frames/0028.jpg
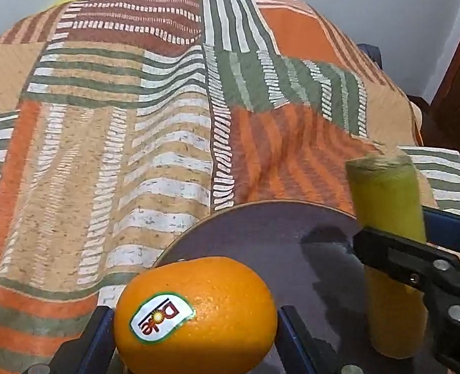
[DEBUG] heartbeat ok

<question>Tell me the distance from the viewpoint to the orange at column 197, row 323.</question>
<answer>about 8.4cm</answer>
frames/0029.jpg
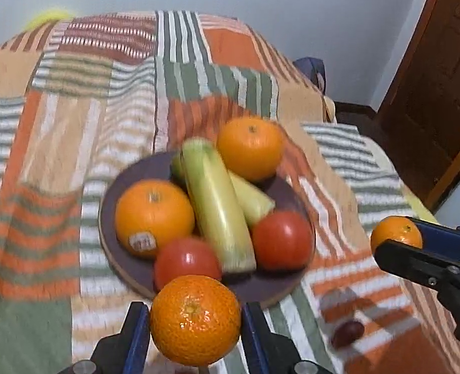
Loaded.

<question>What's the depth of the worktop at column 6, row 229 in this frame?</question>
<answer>about 20.5cm</answer>
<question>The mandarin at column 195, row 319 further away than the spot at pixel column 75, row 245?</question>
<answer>nope</answer>
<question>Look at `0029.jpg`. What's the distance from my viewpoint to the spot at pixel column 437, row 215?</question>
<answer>about 120.8cm</answer>
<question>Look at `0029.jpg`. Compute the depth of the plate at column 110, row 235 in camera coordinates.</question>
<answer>about 23.1cm</answer>
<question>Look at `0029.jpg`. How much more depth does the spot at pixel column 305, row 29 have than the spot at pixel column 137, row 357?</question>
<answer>about 143.9cm</answer>
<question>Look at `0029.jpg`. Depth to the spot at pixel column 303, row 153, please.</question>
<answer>about 38.7cm</answer>
